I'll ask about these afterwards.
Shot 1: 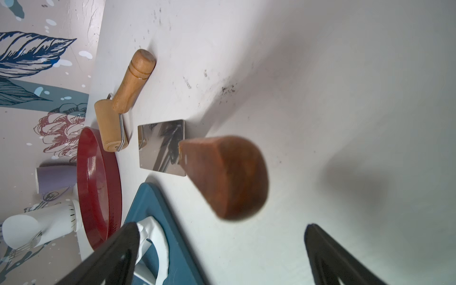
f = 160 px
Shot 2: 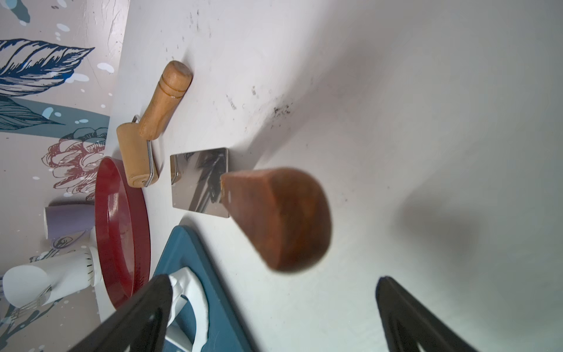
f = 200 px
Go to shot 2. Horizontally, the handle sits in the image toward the left.
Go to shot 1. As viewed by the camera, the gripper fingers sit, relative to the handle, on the right.
